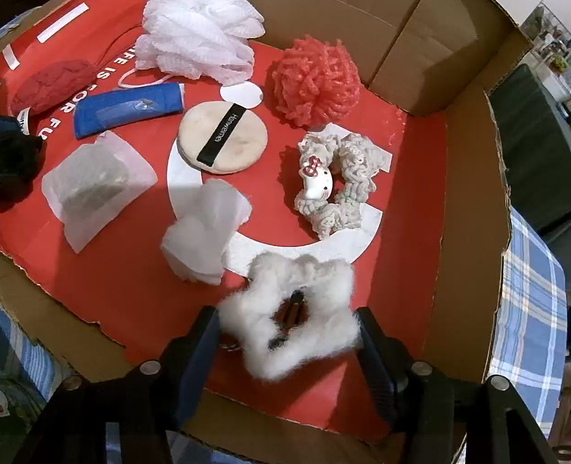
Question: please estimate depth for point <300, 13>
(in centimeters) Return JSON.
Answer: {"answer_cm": 18}

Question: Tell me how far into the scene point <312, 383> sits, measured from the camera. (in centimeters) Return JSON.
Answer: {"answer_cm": 12}

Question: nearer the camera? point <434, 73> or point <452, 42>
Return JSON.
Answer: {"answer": "point <452, 42>"}

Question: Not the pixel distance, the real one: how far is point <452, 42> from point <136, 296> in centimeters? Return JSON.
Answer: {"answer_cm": 26}

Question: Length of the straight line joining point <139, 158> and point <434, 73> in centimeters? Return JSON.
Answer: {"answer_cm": 22}

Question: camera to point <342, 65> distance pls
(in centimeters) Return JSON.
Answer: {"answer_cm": 14}

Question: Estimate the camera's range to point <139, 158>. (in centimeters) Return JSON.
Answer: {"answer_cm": 14}

